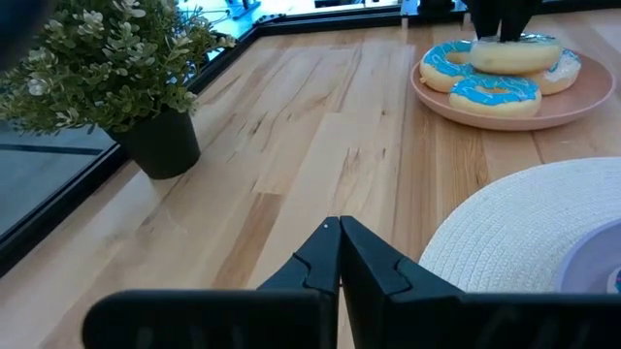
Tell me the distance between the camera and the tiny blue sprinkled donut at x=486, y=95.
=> about 30.0 centimeters
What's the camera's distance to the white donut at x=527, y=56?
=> about 29.8 centimeters
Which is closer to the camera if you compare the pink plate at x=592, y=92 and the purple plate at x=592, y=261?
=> the purple plate
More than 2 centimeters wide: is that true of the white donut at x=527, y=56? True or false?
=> true
